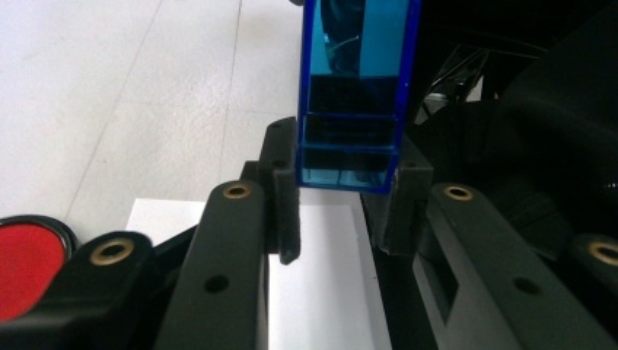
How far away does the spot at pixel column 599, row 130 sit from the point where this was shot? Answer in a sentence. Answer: From the lens, the spot at pixel column 599, row 130 is about 8.6 inches away.
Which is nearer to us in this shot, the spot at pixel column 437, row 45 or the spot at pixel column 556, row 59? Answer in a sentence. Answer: Of the two, the spot at pixel column 437, row 45 and the spot at pixel column 556, row 59, the one nearest the camera is the spot at pixel column 556, row 59.
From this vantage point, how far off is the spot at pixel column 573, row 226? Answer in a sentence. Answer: The spot at pixel column 573, row 226 has a depth from the camera of 9.2 inches.
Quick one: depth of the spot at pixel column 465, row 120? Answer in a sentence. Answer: The distance between the lens and the spot at pixel column 465, row 120 is 12.8 inches.
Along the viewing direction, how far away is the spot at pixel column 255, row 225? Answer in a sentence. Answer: The distance from the camera to the spot at pixel column 255, row 225 comes out to 2.7 inches.
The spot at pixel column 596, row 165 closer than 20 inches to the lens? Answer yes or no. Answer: yes
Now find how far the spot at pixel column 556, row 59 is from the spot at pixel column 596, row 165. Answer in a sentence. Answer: As the crow flies, the spot at pixel column 596, row 165 to the spot at pixel column 556, row 59 is 3.9 inches.
